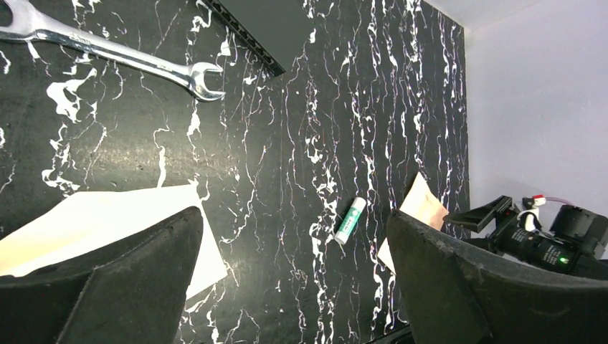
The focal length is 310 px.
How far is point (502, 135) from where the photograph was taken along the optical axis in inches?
30.47

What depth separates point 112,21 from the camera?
0.32 m

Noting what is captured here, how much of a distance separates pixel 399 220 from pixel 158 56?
33.1cm

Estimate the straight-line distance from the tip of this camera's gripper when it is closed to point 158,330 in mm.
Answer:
73

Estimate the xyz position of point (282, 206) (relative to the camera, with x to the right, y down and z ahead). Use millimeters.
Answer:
(-23, 45, 441)

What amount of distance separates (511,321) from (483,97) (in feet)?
2.96

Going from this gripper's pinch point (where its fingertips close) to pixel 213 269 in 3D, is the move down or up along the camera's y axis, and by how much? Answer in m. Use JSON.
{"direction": "down", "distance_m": 0.097}

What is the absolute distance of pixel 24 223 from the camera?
0.889 ft

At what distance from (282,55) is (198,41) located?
0.364 ft

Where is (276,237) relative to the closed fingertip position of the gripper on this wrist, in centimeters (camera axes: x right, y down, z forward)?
(-2.8, 7.0, 28.4)

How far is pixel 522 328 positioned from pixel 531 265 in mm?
619

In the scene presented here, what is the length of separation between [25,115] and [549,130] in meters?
0.92

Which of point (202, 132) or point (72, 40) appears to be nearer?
point (72, 40)

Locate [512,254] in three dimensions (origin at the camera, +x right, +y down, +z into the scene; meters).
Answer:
(0.399, 0.149, 0.572)

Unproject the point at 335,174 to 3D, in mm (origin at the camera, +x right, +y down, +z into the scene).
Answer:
(61, -1, 509)

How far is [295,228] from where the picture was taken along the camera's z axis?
454 mm

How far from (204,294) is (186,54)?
0.943 ft

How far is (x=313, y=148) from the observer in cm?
48.1

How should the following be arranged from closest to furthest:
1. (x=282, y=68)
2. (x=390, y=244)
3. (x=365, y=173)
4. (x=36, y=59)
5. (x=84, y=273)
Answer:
(x=84, y=273) < (x=390, y=244) < (x=36, y=59) < (x=282, y=68) < (x=365, y=173)

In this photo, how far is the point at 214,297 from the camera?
37.4cm

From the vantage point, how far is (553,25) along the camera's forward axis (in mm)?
703

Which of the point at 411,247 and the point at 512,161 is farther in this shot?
the point at 512,161

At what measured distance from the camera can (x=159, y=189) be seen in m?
0.34

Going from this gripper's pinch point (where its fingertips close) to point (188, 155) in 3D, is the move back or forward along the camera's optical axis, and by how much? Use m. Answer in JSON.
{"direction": "forward", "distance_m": 0.213}

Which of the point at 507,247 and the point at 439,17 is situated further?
the point at 439,17

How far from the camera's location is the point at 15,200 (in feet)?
0.88

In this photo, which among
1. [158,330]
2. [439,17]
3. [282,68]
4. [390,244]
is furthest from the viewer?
[439,17]
